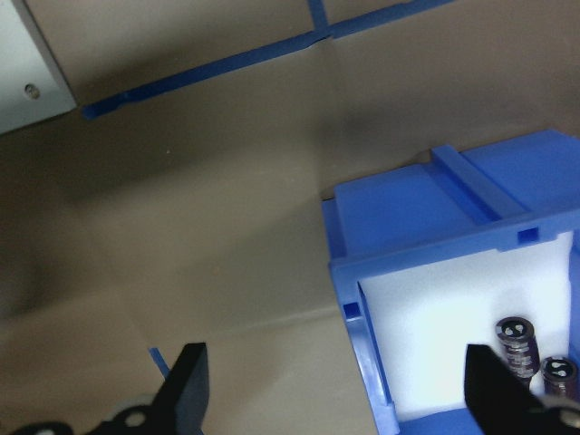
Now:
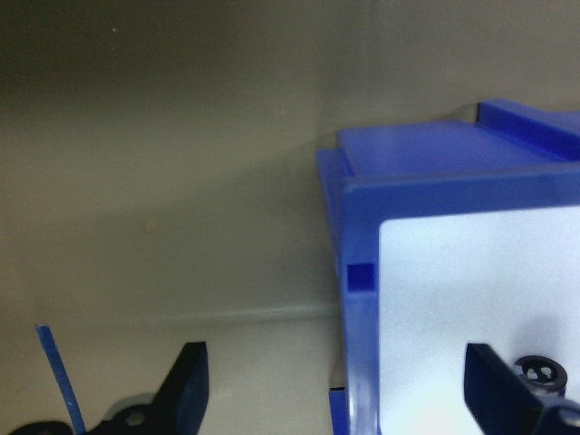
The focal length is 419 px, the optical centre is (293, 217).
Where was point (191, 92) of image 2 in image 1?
[227, 180]
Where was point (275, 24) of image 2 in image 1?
[276, 126]
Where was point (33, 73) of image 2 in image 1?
[121, 188]
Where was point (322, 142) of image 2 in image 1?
[323, 195]
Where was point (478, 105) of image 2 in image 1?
[430, 150]
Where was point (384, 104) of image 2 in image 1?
[363, 161]
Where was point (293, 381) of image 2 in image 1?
[337, 359]
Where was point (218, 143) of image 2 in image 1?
[252, 208]
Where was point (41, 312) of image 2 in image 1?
[151, 339]
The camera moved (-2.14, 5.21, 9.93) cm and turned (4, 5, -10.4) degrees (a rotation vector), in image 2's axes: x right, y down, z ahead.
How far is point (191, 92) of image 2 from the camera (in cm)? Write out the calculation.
In image 1: (227, 180)
Lens distortion: small
Corrected for the turn = (227, 180) rotated by (-4, -5, 10.4) degrees = (195, 194)
Parallax in y = 194 - 92 = 102 px
Pixels from centre = 194 - 217 = -23 px
Depth = (focal length * move down - pixels from centre * move ahead) / parallax = (419 * 5.21 - (-23) * 9.93) / 102 = (2182.99 - (-228.39)) / 102 = 2411.38 / 102 = 23.6 cm
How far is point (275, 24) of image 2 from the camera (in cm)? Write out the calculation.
In image 1: (276, 126)
Lens distortion: small
Corrected for the turn = (276, 126) rotated by (-4, -5, 10.4) degrees = (254, 151)
Parallax in y = 151 - 24 = 127 px
Pixels from centre = 151 - 217 = -66 px
Depth = (focal length * move down - pixels from centre * move ahead) / parallax = (419 * 5.21 - (-66) * 9.93) / 127 = (2182.99 - (-655.38)) / 127 = 2838.37 / 127 = 22.3 cm
